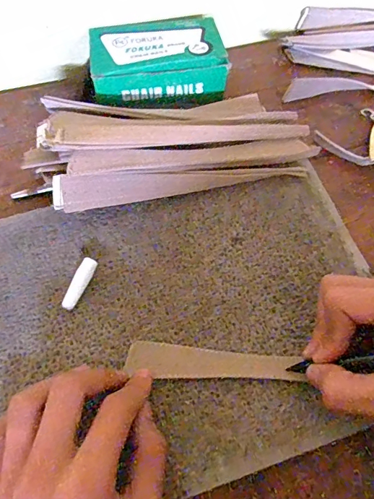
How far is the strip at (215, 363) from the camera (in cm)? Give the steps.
Edge pixels: (126, 357), (305, 375)
True size: about 11.6 cm
Apparent size = sqrt((305 - 126)^2 + (375 - 357)^2) = 180 px
Focal length: about 420 px
Distance = focal length * true size / apparent size = 420 * 11.6 / 180 = 27.1 cm
